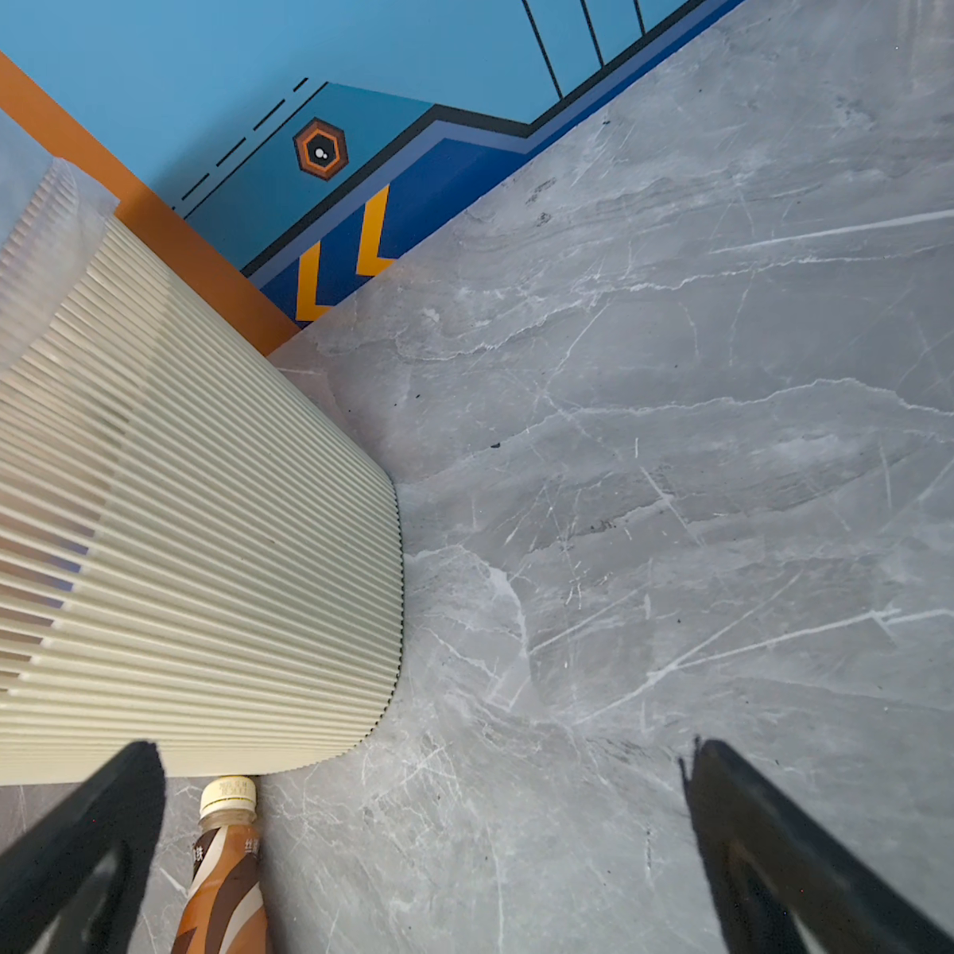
Prompt: Compute the x-y correction (end-effector frame, no approach) needed to point the gripper at the white cap at x=231, y=793.
Response: 11cm left; 23cm down

Prompt: Find the offset of the brown bottle at x=226, y=912 from the fingertip point, expressed in the gripper frame.
Response: 10cm left; 23cm down; 9cm forward

